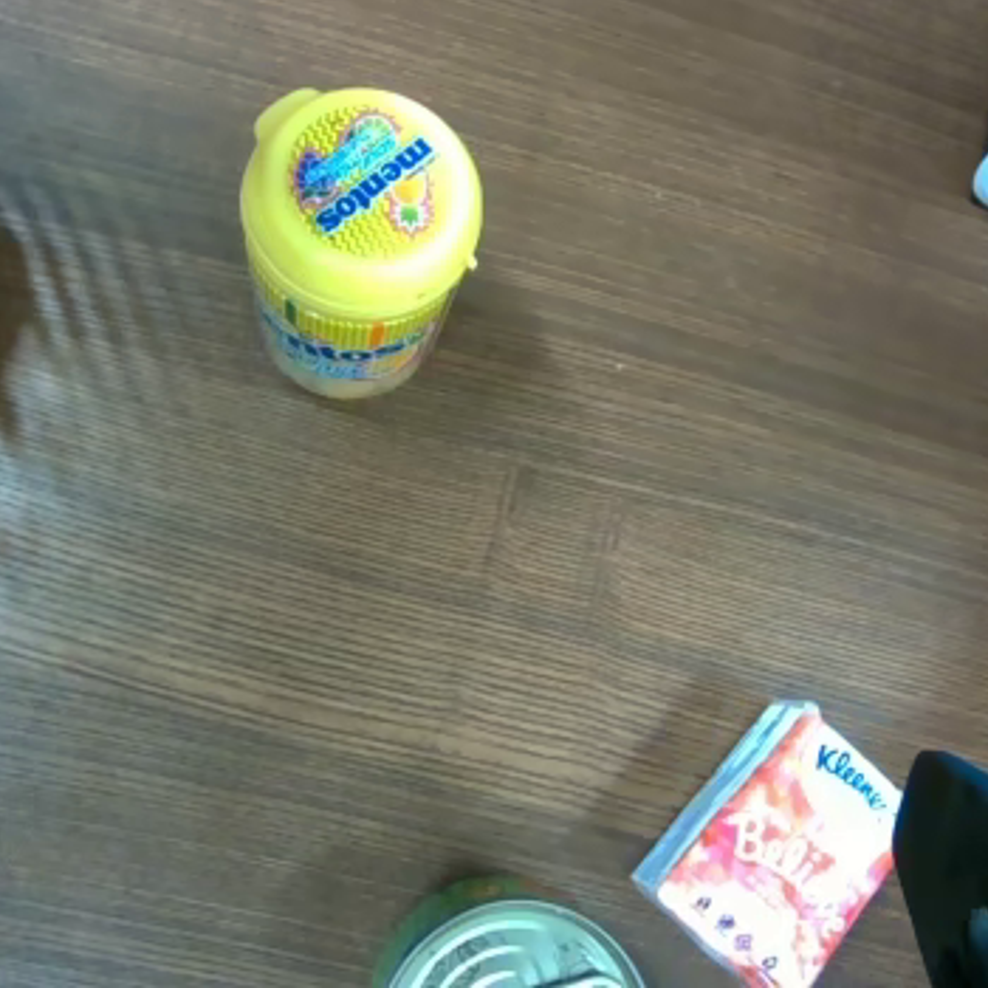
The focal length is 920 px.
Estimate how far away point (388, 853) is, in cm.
27.0
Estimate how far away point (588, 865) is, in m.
0.277
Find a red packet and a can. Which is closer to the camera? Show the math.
Red packet: pixel (763, 870), depth ≈ 25.4 cm
Can: pixel (362, 199), depth ≈ 20.7 cm
Compare the depths: 20.7 < 25.4
Closer: can
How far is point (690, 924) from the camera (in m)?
0.253
